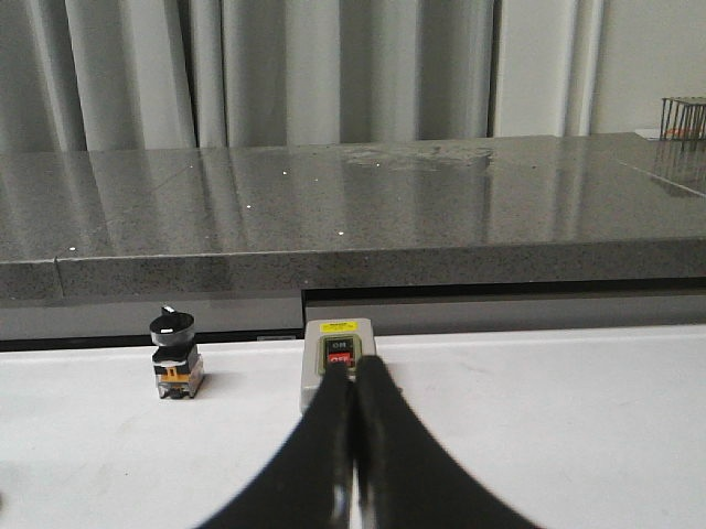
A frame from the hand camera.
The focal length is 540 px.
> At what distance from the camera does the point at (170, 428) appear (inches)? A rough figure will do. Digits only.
17
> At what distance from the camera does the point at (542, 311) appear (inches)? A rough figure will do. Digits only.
22
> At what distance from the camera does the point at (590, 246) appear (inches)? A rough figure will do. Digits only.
20
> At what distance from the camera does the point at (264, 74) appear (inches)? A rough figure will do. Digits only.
42
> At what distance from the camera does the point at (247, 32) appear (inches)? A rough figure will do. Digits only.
40
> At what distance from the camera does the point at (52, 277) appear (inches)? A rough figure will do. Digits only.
20
